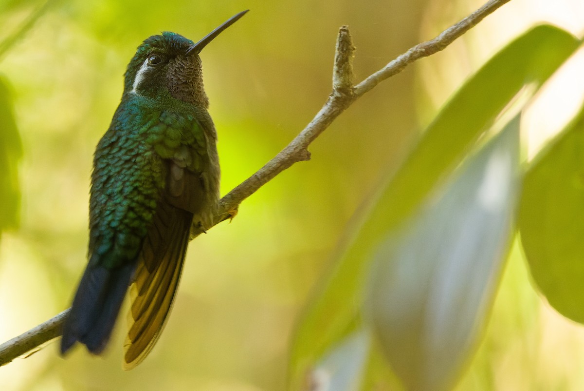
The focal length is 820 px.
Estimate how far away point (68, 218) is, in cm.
29.9
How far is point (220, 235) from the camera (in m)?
0.313
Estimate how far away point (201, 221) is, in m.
0.228
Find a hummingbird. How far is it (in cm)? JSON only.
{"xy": [148, 197], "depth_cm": 21.4}
